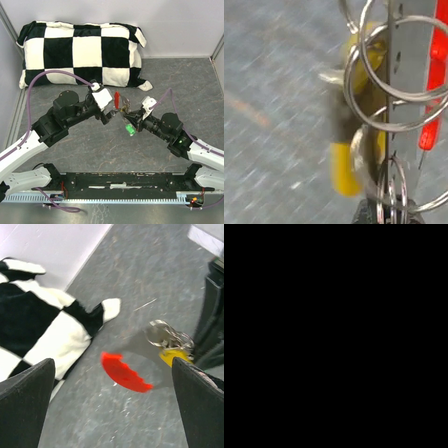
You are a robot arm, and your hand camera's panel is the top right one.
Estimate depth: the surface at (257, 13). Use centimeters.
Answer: About 57.3 cm
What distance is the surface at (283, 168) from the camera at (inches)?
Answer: About 16.5 in
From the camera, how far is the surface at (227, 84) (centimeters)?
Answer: About 50.4 cm
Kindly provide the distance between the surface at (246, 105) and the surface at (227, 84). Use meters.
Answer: About 0.041 m
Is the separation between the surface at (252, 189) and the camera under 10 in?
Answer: Nope
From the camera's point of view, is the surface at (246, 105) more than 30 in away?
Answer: Nope
